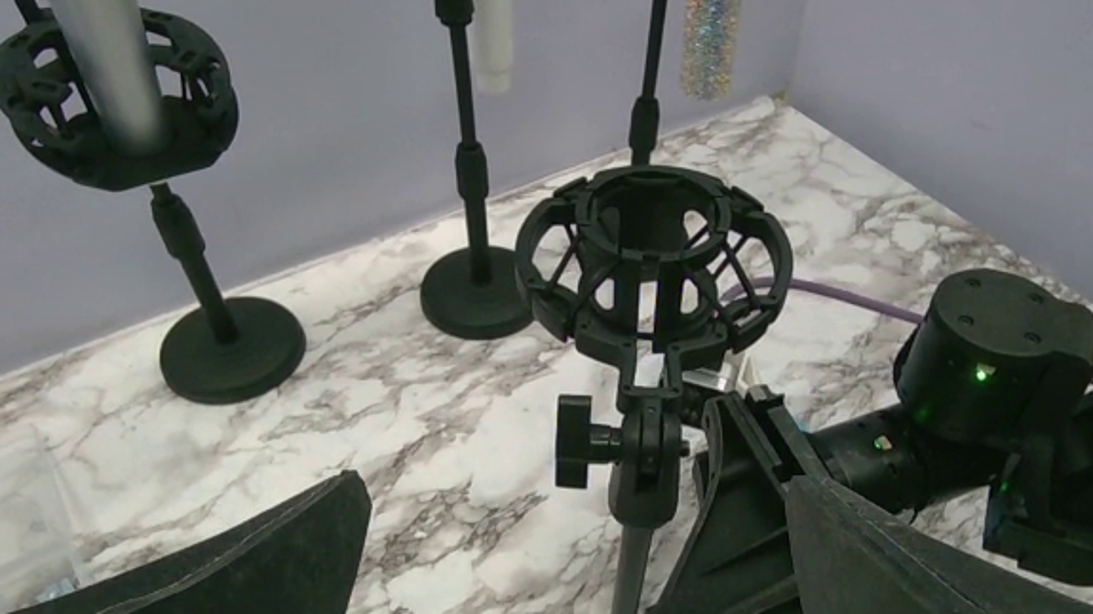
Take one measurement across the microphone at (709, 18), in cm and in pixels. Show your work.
Actual size ≈ 3.7 cm
Edge pixels: (687, 17), (739, 21)
Size in pixels = √((739 − 687)² + (21 − 17)²) = 52 px
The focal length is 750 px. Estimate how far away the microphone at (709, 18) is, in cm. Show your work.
Distance from the camera = focal length × actual size ÷ size in pixels = 750 × 3.7 ÷ 52 = 53.4 cm
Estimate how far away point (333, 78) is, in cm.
59.5
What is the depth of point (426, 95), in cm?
65.3
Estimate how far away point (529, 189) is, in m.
0.776
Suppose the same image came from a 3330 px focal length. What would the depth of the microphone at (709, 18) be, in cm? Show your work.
Distance from the camera = focal length × actual size ÷ size in pixels = 3330 × 3.7 ÷ 52 = 236.9 cm
